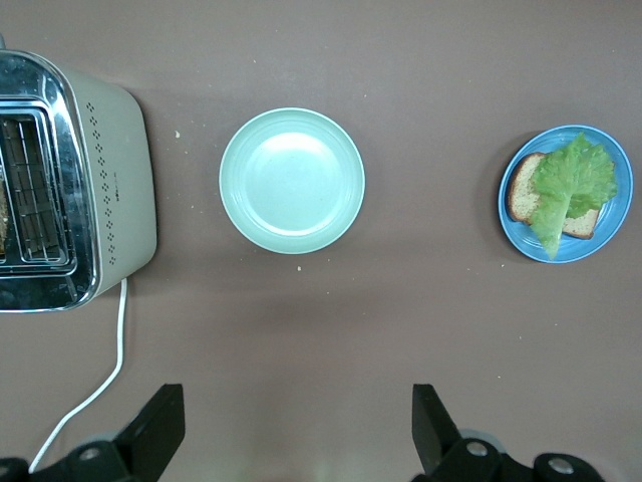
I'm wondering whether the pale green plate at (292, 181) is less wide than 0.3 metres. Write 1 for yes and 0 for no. 1
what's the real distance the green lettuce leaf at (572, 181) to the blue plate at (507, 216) Looks like 0.094 metres.
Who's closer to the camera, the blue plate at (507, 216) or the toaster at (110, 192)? The toaster is closer to the camera.
